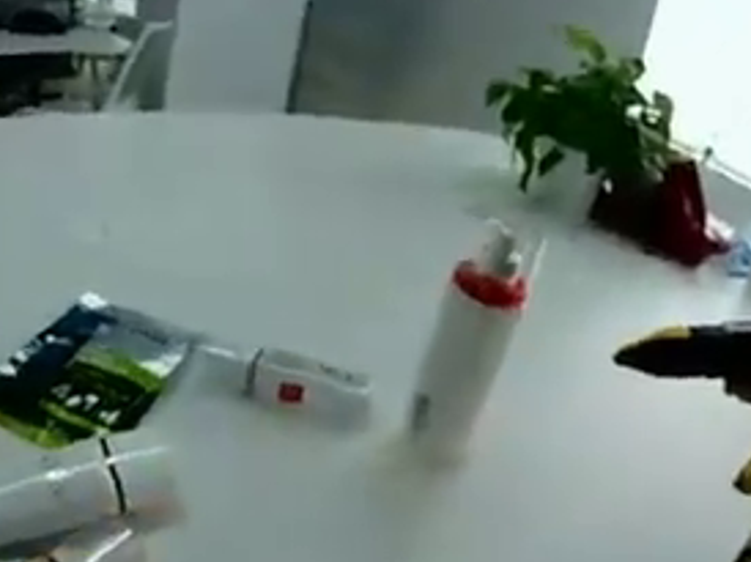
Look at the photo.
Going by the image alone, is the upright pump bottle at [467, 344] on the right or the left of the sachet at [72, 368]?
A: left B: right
B: right
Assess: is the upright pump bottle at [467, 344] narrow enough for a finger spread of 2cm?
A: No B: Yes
A: No
